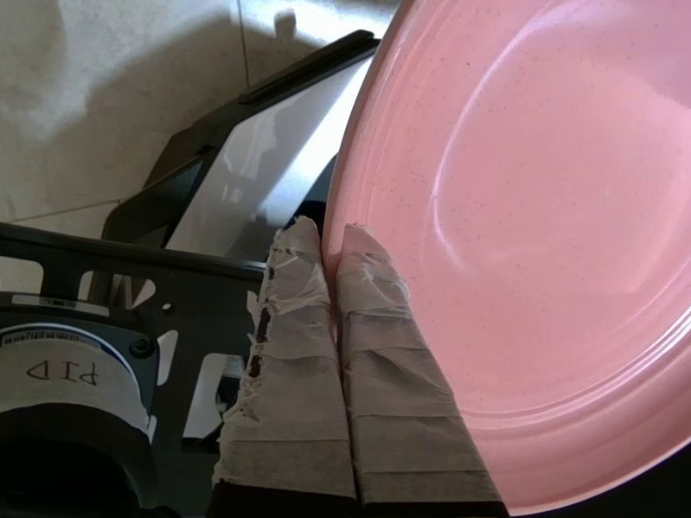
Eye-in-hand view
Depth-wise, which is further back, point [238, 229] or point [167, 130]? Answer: Point [167, 130].
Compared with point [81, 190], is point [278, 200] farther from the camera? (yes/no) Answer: No.
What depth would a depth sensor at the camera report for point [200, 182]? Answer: 46.4 centimeters.
